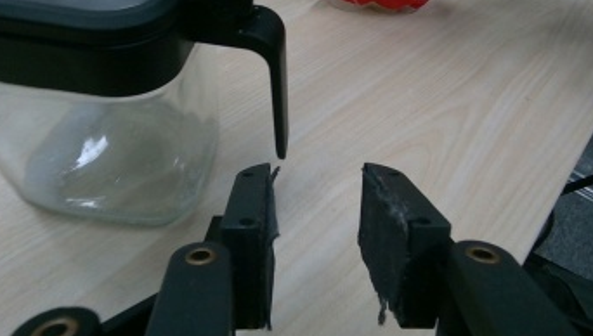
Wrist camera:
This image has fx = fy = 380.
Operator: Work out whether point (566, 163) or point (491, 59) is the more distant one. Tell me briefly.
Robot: Of point (566, 163) and point (491, 59), the one with the larger depth is point (491, 59).
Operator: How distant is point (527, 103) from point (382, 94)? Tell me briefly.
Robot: The straight-line distance between point (382, 94) and point (527, 103) is 94 mm.
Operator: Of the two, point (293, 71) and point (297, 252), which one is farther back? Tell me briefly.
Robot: Between point (293, 71) and point (297, 252), the object deeper in the scene is point (293, 71).
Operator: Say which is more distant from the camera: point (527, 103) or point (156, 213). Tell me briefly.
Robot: When point (527, 103) and point (156, 213) are compared by camera distance, the farther is point (527, 103).
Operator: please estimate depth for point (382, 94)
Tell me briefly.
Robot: From the lens, point (382, 94) is about 220 mm away.
